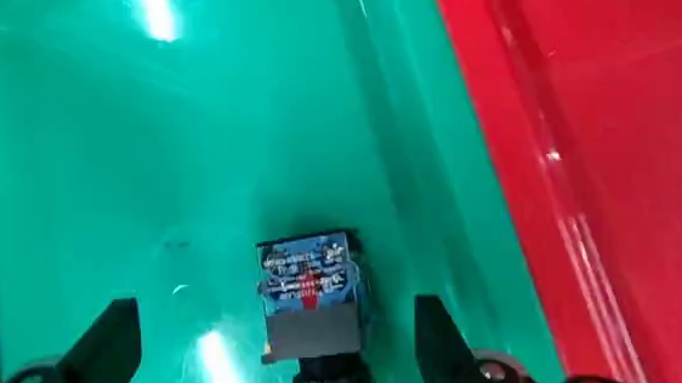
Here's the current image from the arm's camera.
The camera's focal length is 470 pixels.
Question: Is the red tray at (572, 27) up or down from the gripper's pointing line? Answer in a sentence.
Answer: In gripper coordinates, pointing straight at the red tray at (572, 27) requires the gripper to move up.

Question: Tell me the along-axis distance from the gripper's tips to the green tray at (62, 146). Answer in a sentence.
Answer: In the gripper's forward direction, the gap from the tips to the green tray at (62, 146) measures 7.9 cm.

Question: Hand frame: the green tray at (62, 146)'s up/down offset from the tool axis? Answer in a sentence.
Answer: In the tool frame, the up-or-down offset from the tool line to the green tray at (62, 146) is 4.1 cm up.

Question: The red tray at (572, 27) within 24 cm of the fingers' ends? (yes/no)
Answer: Yes.

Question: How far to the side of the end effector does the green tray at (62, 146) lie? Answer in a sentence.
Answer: To line the gripper up with the green tray at (62, 146), it needs to move 11.2 cm left.

